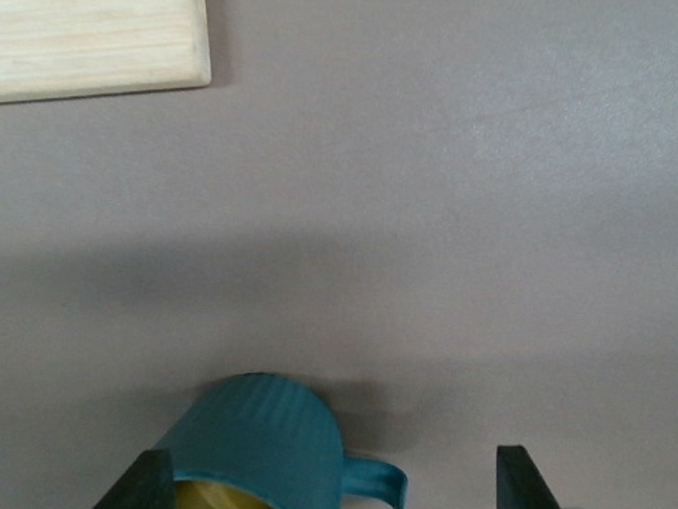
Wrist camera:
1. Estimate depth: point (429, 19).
From where the picture was taken, point (429, 19) is about 22.6 cm away.
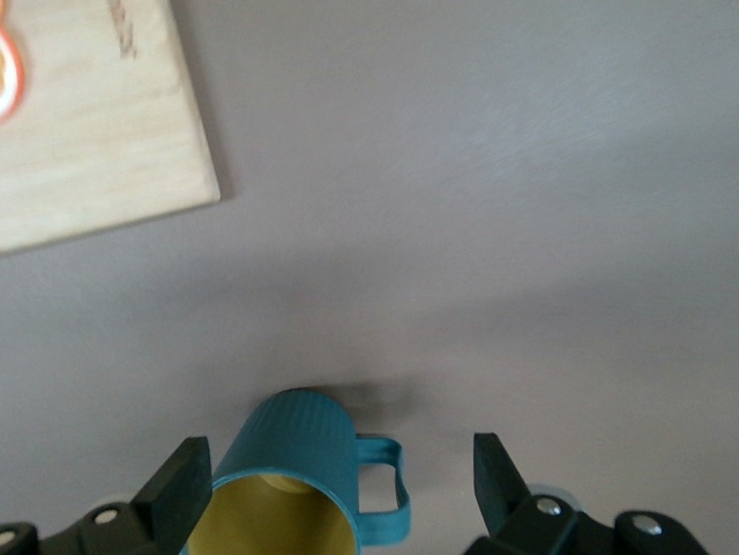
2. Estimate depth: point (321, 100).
From where the picture was taken, point (321, 100) is about 26.0 cm away.
